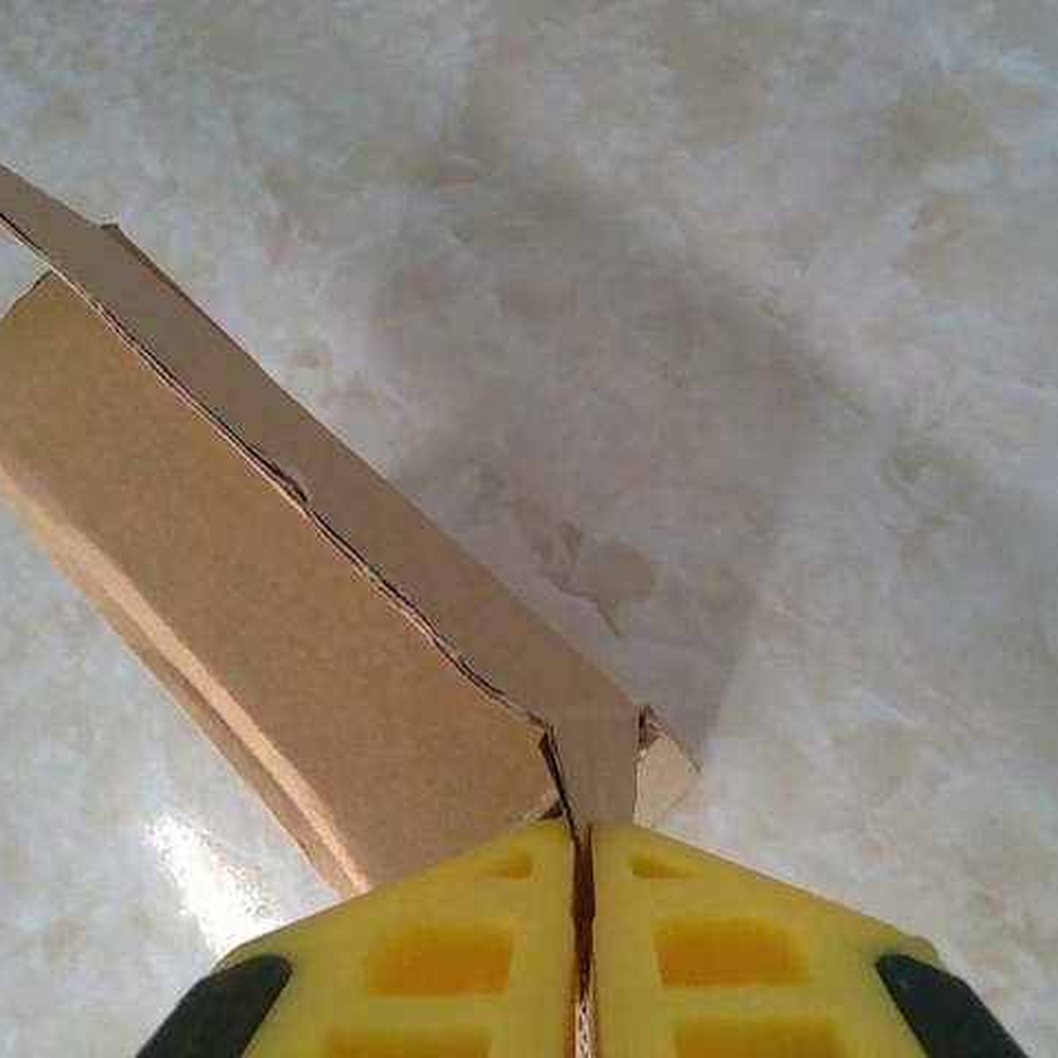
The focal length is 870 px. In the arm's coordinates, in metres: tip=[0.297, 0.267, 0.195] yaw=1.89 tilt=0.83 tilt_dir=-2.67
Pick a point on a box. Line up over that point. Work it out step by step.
Box: at (400, 710)
Spot straight below the gripper: (678, 871)
Error right in the image ≈ -0.033 m
Error up in the image ≈ 0.024 m
Image right, in the arm's axes = (cos(yaw), sin(yaw)) = (cos(1.89), sin(1.89)) = (-0.314, 0.949)
Image up, in the arm's axes = (-sin(yaw), cos(yaw)) = (-0.949, -0.314)
Move = error right × image right + error up × image up = -0.033 × (-0.314, 0.949) + 0.024 × (-0.949, -0.314) = (-0.012, -0.039) m
Goal = tip + move = (0.297, 0.267) + (-0.012, -0.039) = (0.285, 0.228) m
Length of the move = √((-0.012)² + (-0.039)²) = 0.041 m
Lined up to begin with (within 0.02 m)? 0.041 ≥ 0.02, so no
